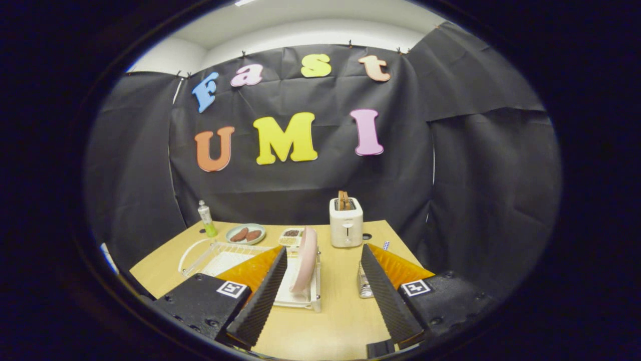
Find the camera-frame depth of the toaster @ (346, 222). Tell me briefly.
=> The depth of the toaster @ (346, 222) is 22.8 inches.
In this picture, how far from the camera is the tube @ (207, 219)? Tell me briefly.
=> The depth of the tube @ (207, 219) is 24.2 inches.
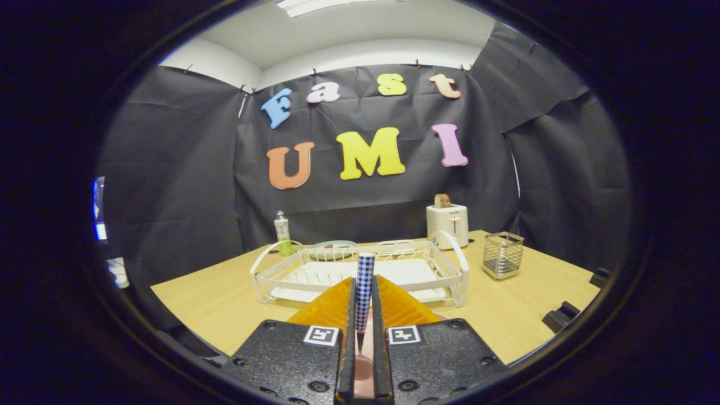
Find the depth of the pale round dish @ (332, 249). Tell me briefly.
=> The depth of the pale round dish @ (332, 249) is 21.6 inches.
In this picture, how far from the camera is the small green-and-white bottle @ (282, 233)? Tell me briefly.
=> The depth of the small green-and-white bottle @ (282, 233) is 26.5 inches.
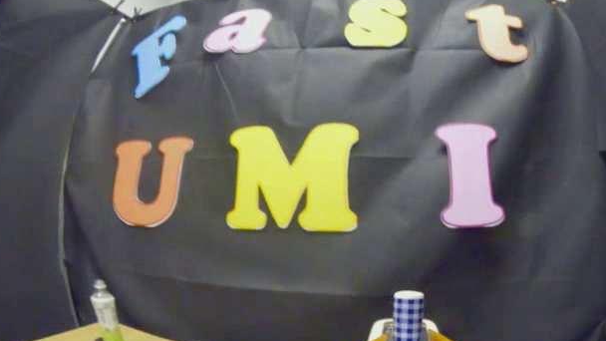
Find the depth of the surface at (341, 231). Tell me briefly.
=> The depth of the surface at (341, 231) is 30.6 inches.
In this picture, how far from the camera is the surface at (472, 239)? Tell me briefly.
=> The depth of the surface at (472, 239) is 27.0 inches.
